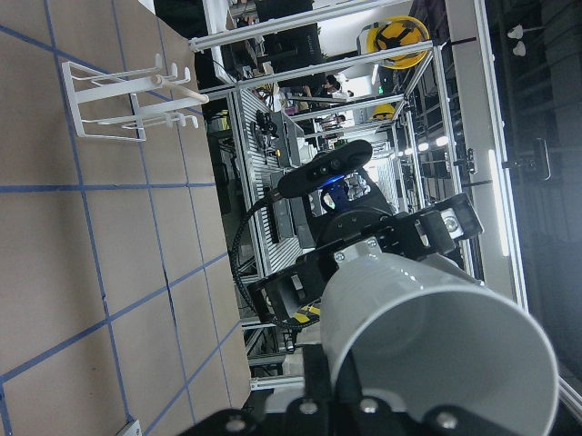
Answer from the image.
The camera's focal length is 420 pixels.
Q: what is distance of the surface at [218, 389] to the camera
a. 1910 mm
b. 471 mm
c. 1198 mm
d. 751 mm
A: c
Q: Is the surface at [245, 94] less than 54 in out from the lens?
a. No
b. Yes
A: a
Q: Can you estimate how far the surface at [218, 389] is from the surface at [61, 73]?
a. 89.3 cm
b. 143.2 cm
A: a
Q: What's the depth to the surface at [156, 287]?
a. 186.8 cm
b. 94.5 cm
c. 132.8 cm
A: b
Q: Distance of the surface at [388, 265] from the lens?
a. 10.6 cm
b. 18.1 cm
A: b
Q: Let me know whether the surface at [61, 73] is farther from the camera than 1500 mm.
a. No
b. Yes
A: a
